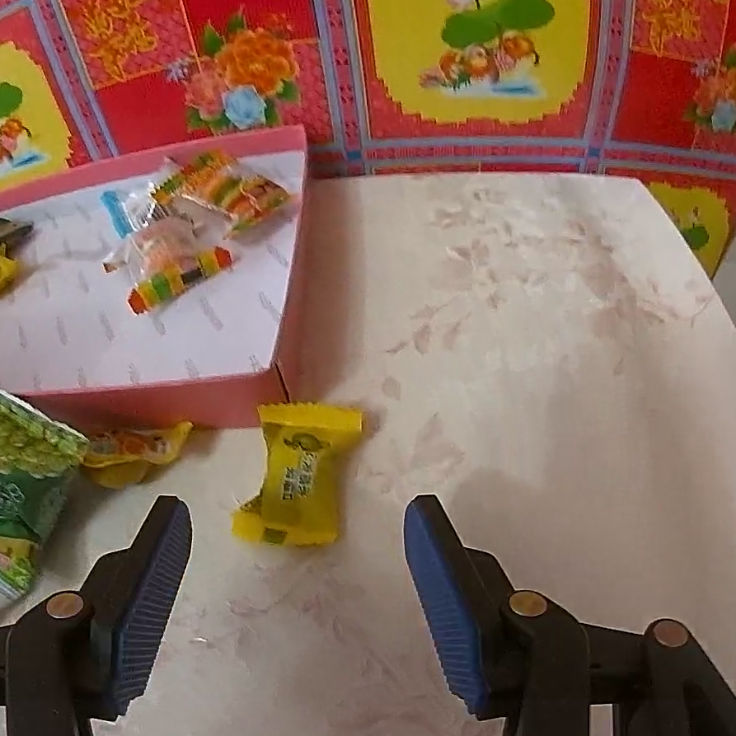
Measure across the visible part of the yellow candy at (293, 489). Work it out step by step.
True size ≈ 4.5 cm
Endpoints: (281, 543), (313, 404)
Apparent size = sqrt((313 - 281)^2 + (543 - 404)^2) = 143 px
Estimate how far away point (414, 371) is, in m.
0.180
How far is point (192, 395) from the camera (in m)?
0.161
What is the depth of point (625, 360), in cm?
16.0
